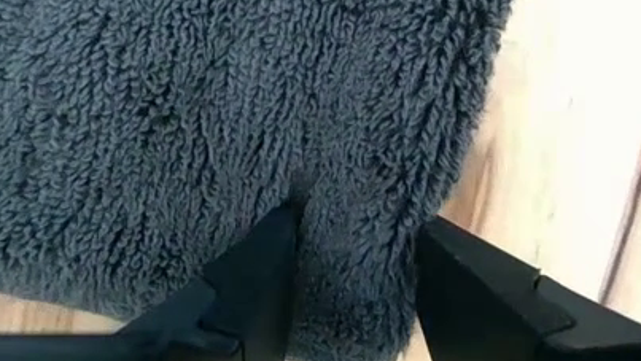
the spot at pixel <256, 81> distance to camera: 10.2 centimetres
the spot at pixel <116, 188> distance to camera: 10.4 centimetres
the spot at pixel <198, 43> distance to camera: 10.1 centimetres
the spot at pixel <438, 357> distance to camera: 9.1 centimetres
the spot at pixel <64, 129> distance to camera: 10.2 centimetres
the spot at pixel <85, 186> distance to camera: 10.3 centimetres
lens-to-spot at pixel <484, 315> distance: 7.3 centimetres
